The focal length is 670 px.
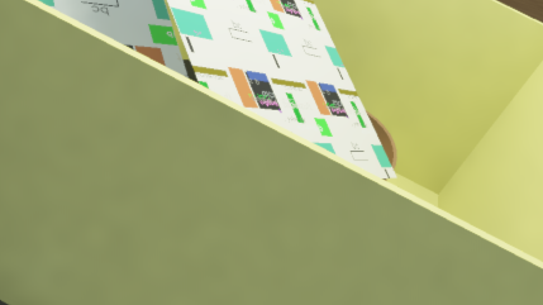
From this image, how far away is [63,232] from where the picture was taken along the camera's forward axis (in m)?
0.392

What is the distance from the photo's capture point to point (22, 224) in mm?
397

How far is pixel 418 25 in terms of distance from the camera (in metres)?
0.685

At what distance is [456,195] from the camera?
0.717 metres

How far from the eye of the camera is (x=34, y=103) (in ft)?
1.142

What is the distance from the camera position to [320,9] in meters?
0.698

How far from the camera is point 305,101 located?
1.627ft

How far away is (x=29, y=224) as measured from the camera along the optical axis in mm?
396

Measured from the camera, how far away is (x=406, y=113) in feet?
2.413
